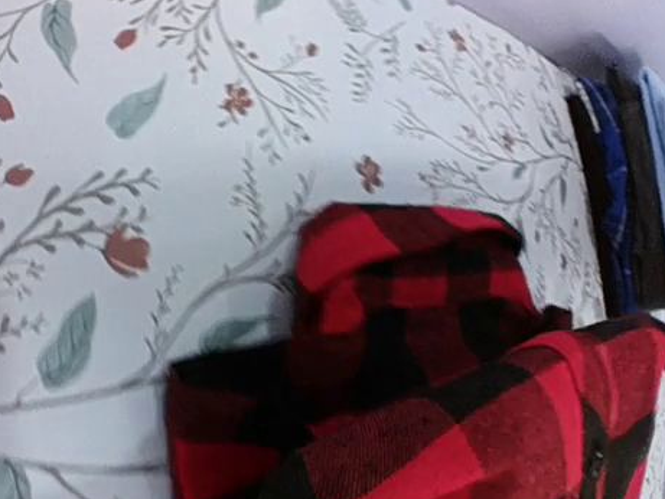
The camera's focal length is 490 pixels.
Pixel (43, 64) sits 13 centimetres from the camera.
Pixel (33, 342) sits 12 centimetres from the camera.
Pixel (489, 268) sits 25 centimetres from the camera.
